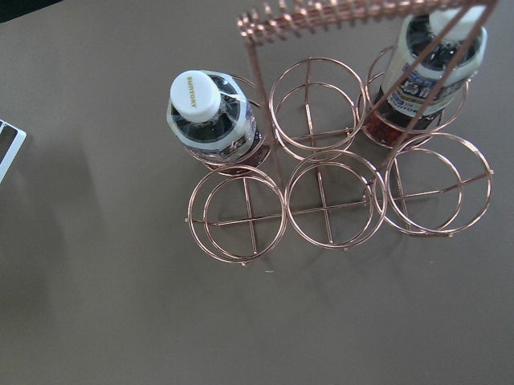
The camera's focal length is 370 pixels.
**Question:** Can I get the width of the cap seen at <195, 95>?
**Answer:** 31 millimeters

**Question:** distance from camera to the cap seen at <195, 95>?
**Answer:** 225 millimeters

